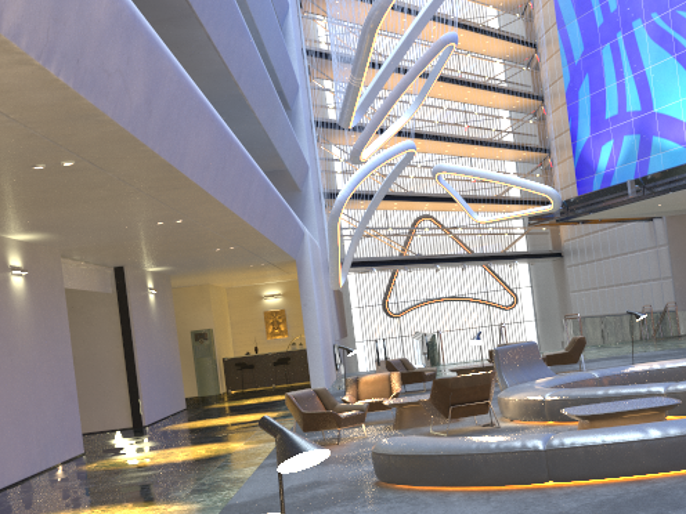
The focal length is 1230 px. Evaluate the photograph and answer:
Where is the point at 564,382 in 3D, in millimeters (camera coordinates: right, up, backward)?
(3322, -1872, -18151)

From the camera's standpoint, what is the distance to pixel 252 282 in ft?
135

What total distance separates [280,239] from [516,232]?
3144 centimetres

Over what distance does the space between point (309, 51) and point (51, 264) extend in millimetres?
25852

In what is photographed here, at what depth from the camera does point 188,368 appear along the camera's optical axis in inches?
1517

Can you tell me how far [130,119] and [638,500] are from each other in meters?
5.25

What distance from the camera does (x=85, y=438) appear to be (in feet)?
80.5

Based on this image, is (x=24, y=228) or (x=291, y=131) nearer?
(x=24, y=228)

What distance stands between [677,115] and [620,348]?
22.5 feet

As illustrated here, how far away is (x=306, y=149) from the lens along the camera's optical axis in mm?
38808

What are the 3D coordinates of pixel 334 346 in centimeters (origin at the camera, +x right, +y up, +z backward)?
(-28, -284, -3896)

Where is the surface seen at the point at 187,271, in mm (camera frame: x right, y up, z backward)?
(-3892, -374, -30973)

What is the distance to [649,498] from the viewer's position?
9075mm

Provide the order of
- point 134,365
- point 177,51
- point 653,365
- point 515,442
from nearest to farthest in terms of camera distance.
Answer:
1. point 515,442
2. point 653,365
3. point 177,51
4. point 134,365

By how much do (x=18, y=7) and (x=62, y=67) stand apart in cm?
114

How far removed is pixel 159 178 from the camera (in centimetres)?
1379

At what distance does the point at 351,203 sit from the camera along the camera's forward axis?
47.1 metres

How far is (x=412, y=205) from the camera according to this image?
50.6 m

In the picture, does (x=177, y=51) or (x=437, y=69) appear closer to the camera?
(x=177, y=51)

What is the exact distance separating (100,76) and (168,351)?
21.0m

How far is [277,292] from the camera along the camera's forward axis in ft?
141

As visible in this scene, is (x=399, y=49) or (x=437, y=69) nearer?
(x=399, y=49)

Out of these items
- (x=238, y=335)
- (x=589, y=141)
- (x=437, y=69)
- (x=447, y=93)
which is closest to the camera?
(x=437, y=69)
